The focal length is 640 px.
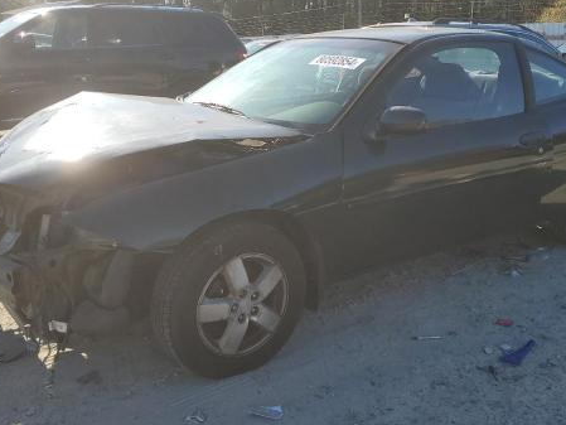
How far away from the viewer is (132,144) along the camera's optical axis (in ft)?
9.77

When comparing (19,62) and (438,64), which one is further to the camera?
(19,62)

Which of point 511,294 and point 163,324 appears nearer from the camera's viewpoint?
point 163,324

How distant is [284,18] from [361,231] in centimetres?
7392

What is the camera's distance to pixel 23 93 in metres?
8.55

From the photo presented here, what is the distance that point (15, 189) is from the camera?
2930 mm

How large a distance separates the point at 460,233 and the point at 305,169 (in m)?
1.30

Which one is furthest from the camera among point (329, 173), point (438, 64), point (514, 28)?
point (514, 28)

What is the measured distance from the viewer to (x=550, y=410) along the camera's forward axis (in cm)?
289

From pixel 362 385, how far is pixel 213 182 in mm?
1217

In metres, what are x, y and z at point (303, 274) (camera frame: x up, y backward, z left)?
(-0.31, -3.27, -0.10)

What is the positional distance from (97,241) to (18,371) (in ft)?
3.34

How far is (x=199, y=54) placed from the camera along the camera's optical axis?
9.65 metres

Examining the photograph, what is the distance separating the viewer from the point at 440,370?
10.6 ft

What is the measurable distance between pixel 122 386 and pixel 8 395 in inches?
20.3

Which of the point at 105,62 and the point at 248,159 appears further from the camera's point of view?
the point at 105,62

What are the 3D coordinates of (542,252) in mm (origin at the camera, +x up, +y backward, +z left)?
(-308, -4844, -1987)

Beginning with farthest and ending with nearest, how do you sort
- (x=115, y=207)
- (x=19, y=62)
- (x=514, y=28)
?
(x=514, y=28) > (x=19, y=62) > (x=115, y=207)

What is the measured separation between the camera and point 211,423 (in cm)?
284

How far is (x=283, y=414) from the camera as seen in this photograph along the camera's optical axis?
2900mm

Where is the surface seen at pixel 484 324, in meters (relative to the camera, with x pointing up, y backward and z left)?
(-0.65, -3.71, -1.18)

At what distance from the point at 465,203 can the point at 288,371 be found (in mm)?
1571

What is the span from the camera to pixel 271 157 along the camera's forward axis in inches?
125
